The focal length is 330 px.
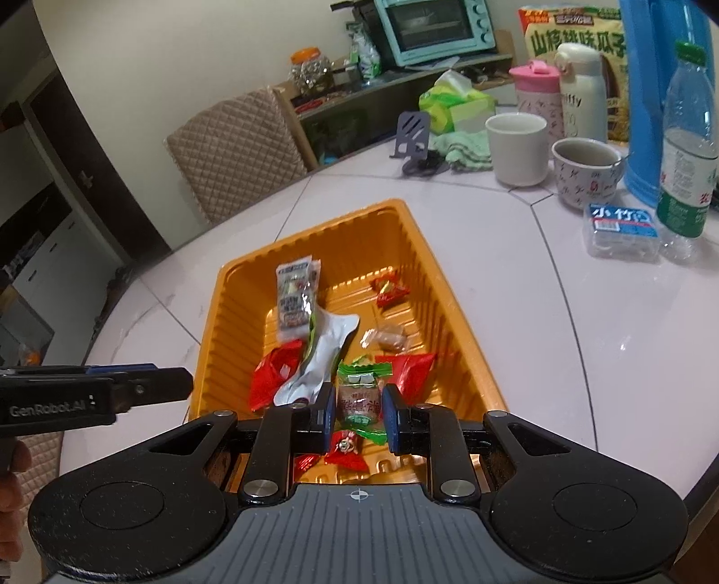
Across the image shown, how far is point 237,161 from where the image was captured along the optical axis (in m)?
1.069

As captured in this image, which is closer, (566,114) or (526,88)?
(566,114)

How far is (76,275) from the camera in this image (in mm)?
2007

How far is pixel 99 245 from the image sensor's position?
2.424m

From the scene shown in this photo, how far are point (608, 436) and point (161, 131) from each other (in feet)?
5.171

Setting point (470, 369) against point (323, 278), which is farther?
point (323, 278)

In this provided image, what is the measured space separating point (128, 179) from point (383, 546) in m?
1.609

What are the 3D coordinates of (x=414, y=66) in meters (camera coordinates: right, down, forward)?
(0.198, -0.871, 0.957)

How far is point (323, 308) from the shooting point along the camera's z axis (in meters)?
0.355

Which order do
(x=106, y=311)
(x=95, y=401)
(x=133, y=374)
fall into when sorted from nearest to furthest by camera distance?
(x=95, y=401) < (x=133, y=374) < (x=106, y=311)

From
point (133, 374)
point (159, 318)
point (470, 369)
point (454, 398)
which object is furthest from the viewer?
point (159, 318)

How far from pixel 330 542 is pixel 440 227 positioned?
0.385m

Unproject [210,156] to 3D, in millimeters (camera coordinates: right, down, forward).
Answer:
(-527, -549, 1028)

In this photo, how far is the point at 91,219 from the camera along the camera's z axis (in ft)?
7.547

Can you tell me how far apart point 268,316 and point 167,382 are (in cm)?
21.6

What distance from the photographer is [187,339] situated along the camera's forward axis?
1.344 feet

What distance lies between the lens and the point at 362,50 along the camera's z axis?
99.3 centimetres

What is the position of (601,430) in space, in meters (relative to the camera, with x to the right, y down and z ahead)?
(0.174, 0.086, 0.184)

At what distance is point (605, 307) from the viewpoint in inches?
9.60

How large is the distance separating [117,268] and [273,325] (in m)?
3.171

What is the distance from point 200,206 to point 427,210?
100.4 cm

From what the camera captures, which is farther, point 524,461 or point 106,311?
point 106,311

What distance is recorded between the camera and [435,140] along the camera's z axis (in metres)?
0.473
